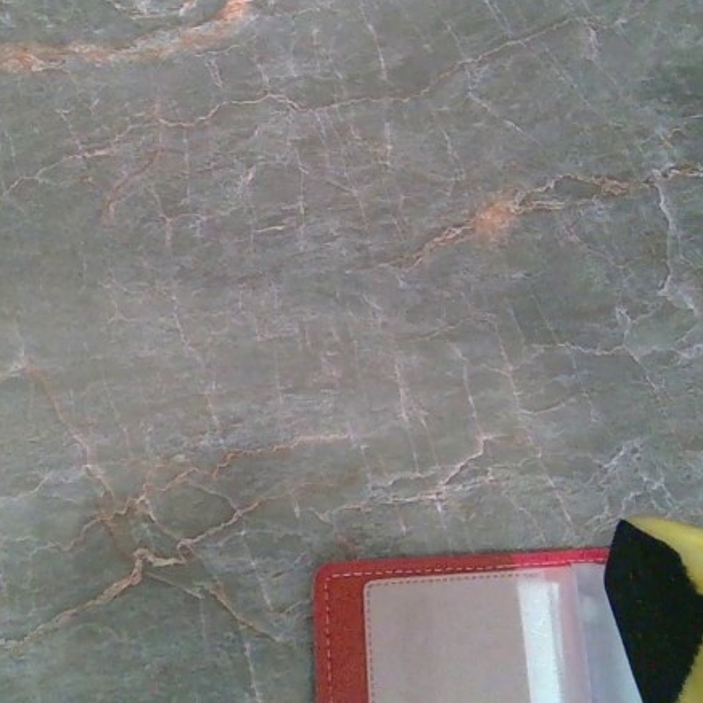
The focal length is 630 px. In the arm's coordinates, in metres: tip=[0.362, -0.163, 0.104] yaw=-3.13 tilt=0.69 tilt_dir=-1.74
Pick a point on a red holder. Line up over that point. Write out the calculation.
Red holder: pixel (457, 641)
Where the gripper would land: (253, 511)
Offset right in the picture ≈ 0.058 m
Offset up in the picture ≈ -0.037 m
Picture right, in the arm's axes = (cos(yaw), sin(yaw)) = (cos(-3.13), sin(-3.13)) = (-1.000, -0.012)
Picture up, in the arm's axes = (-sin(yaw), cos(yaw)) = (0.012, -1.000)
Move = offset right * picture right + offset up * picture up = 0.058 * (-1.000, -0.012) + (-0.037) * (0.012, -1.000) = (-0.058, 0.036) m
New position = tip + move = (0.362, -0.163) + (-0.058, 0.036) = (0.304, -0.127) m
Length of the move = sqrt((-0.058)^2 + 0.036^2) = 0.068 m
Lined up already (within 0.02 m)? 0.068 >= 0.02, so no
